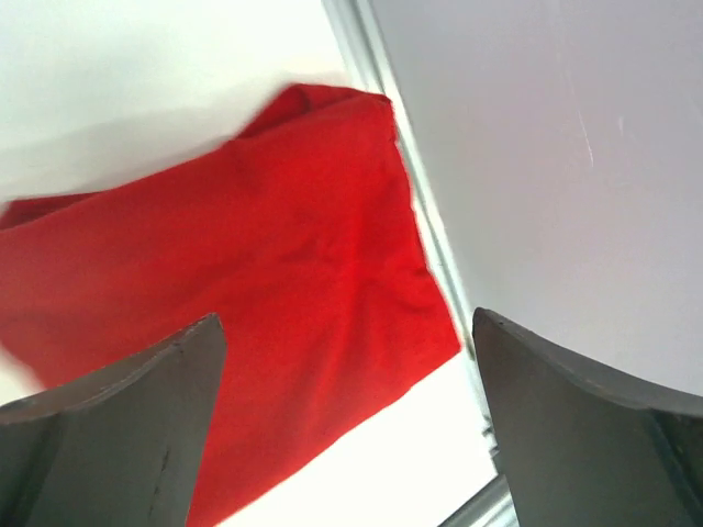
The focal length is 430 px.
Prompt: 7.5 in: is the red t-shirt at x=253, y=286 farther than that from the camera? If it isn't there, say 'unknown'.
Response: Yes.

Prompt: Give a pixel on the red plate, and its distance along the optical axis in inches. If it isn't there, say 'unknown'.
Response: unknown

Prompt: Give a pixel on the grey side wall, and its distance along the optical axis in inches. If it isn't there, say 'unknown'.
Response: x=549, y=165, 9.3 in

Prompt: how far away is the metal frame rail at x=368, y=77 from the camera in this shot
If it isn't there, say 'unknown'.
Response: Around 12.2 in.

